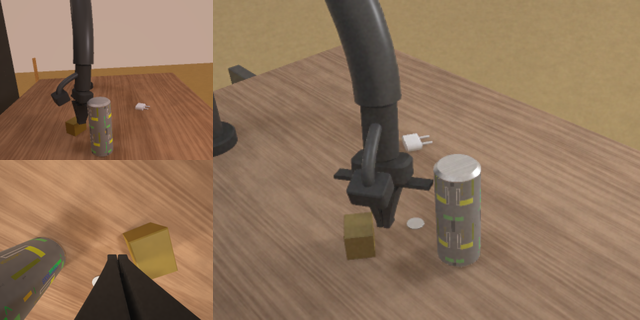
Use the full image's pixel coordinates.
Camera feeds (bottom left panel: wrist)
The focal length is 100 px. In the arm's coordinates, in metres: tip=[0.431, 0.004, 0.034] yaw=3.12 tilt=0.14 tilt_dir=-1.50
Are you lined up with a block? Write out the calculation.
Block: at (151, 249)
Spot straight below the gripper: (113, 246)
Offset right in the image ≈ 0.032 m
Offset up in the image ≈ 0.011 m (measured in the arm's xy plane; from this camera angle, the point appears below the landing spot)
Image right, in the arm's axes = (cos(yaw), sin(yaw)) = (cos(3.12), sin(3.12)) = (-1.000, 0.022)
Image up, in the arm's axes = (-sin(yaw), cos(yaw)) = (-0.022, -1.000)
Move = offset right × image right + offset up × image up = 0.032 × (-1.000, 0.022) + 0.011 × (-0.022, -1.000) = (-0.032, -0.010) m
Target = tip + move = (0.431, 0.004) + (-0.032, -0.010) = (0.399, -0.006) m
Length of the move = √((-0.032)² + (-0.010)²) = 0.034 m
Lined up (within 0.02 m)? 0.034 ≥ 0.02, so no
